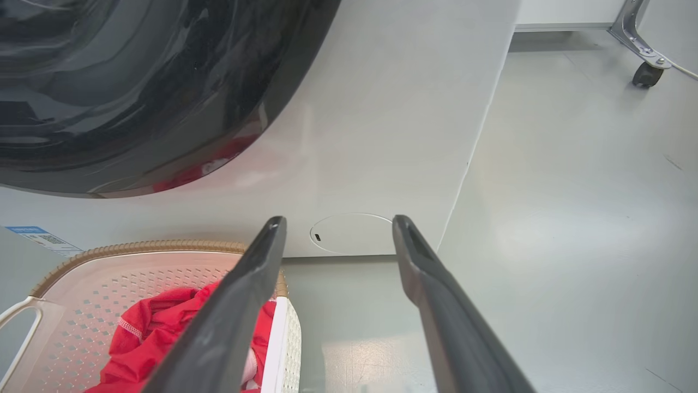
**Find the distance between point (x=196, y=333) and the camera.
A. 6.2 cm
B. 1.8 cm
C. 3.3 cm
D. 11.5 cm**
A

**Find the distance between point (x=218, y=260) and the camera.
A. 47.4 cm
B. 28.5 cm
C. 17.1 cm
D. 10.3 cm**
B

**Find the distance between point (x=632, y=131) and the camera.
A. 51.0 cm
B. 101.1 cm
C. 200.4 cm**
A

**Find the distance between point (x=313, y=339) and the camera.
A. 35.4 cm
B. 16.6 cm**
A

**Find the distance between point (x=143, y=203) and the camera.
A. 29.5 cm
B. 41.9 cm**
A

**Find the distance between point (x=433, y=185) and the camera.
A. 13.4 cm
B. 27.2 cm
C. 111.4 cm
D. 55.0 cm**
B

